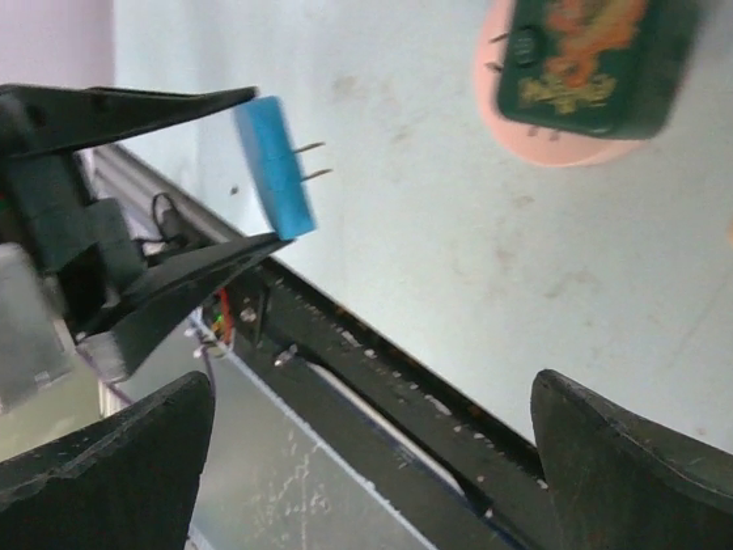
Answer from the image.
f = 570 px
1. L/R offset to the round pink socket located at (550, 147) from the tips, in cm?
For the round pink socket located at (550, 147): 9.0 cm to the right.
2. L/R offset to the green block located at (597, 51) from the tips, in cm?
For the green block located at (597, 51): 8.2 cm to the right.
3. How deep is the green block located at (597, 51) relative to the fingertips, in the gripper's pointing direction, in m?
About 0.120 m.
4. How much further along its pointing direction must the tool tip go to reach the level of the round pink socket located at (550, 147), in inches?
Approx. 6.5 in.
